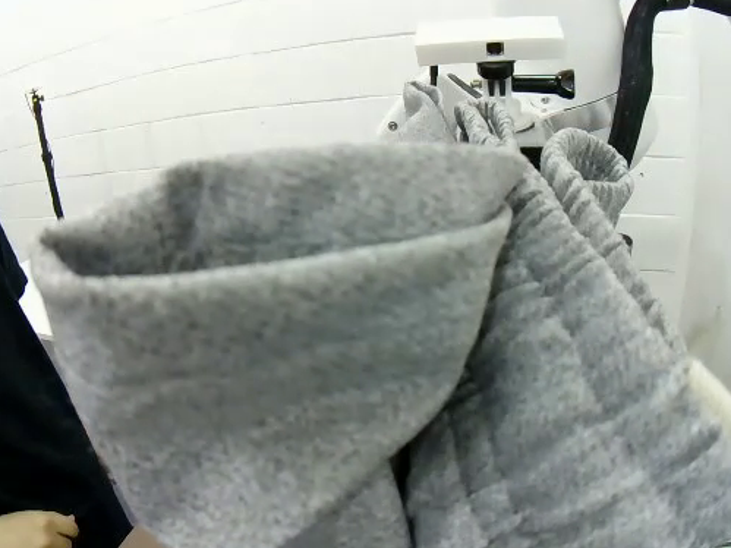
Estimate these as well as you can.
**From where the camera is, is the point at (700, 18) the more distant one compared to the point at (13, 5)?**
no

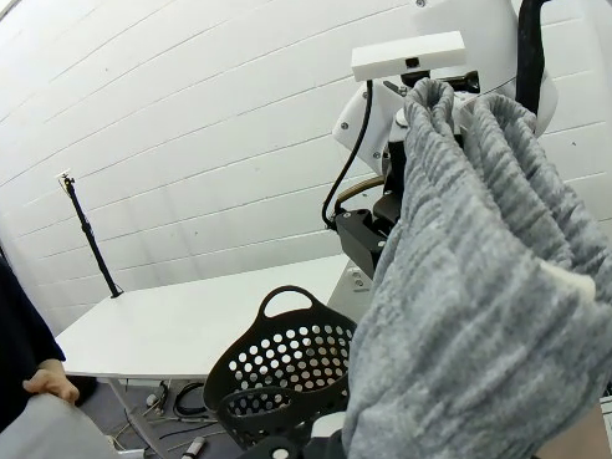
**From where the camera is, is the point at (304, 245) the more distant one compared to the point at (588, 44)?**
yes

